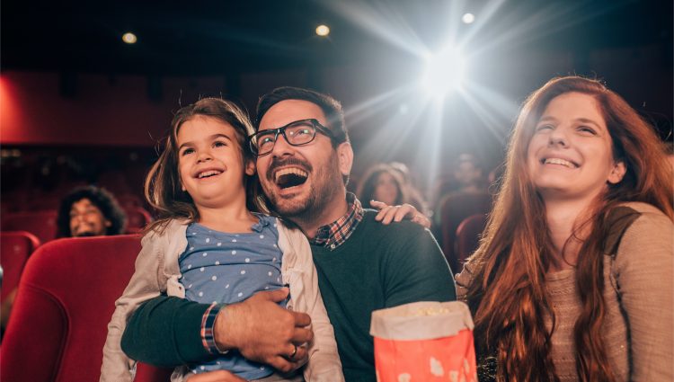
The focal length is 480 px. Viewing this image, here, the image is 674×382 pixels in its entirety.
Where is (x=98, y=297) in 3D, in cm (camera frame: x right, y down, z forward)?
(-74, 33, 149)

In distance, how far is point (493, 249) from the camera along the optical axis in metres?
1.62

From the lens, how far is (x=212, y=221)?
5.30 feet

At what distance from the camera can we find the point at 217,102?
5.56 feet

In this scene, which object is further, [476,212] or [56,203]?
[56,203]

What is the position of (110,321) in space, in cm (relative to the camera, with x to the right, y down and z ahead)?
(-69, 40, 146)

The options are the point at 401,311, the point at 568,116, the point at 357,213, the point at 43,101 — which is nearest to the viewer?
the point at 401,311

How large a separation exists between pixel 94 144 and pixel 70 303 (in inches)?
428

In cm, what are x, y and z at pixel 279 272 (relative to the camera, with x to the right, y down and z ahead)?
(-18, 26, 151)

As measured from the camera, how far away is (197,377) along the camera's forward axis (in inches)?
48.0

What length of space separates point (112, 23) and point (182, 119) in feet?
27.0

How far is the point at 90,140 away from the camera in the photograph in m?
11.0

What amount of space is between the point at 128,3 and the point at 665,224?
27.8ft

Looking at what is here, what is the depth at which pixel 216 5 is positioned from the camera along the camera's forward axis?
7926 millimetres

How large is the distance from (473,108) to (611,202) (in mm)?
11002

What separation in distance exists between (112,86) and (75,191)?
29.9 ft

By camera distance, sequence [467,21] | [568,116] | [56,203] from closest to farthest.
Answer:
[568,116] → [56,203] → [467,21]

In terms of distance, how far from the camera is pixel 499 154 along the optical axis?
11.8m

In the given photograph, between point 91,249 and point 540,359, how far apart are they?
141 cm

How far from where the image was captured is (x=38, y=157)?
36.3ft

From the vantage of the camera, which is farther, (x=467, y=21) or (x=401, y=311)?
(x=467, y=21)

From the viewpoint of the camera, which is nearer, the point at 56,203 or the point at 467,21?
the point at 56,203

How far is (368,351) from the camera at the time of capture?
57.1 inches
